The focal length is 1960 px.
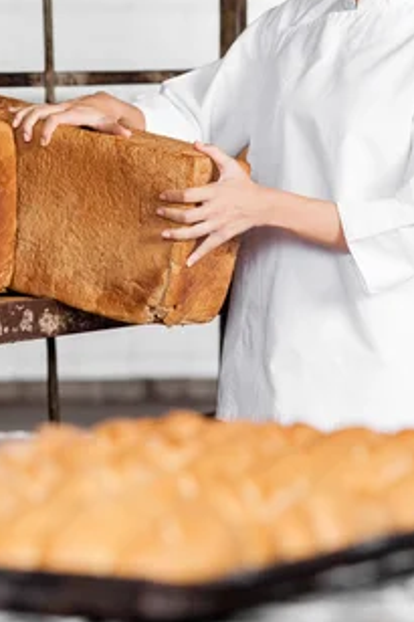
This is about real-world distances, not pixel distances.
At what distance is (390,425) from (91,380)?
416 centimetres

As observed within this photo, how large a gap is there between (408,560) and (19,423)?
5.43 meters

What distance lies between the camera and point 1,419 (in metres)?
6.79

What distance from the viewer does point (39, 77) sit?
3919 millimetres

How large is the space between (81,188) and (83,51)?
3932mm

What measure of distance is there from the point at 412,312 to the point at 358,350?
0.33ft

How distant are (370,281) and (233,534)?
5.30 ft

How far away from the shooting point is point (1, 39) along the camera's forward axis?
22.1 feet

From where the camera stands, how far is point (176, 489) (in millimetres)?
1358

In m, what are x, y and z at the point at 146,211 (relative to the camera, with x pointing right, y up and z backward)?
(-0.09, 0.15, -2.86)

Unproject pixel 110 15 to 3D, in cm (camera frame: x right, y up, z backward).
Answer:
(-34, 103, -681)

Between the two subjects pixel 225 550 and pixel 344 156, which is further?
pixel 344 156

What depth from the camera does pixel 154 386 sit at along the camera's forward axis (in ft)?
23.2

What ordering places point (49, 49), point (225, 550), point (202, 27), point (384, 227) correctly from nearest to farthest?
point (225, 550) < point (384, 227) < point (49, 49) < point (202, 27)

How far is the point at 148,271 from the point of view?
9.42 ft

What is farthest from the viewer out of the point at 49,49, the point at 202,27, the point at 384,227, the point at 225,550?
the point at 202,27

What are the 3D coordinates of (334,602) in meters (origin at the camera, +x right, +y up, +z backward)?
(0.08, -0.19, -1.27)

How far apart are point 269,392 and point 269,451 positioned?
58.5 inches

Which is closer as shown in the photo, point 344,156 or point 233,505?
point 233,505

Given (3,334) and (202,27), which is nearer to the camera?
(3,334)

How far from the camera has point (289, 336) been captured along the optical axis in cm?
299

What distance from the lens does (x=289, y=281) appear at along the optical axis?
117 inches

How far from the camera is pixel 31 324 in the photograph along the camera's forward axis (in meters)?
2.96
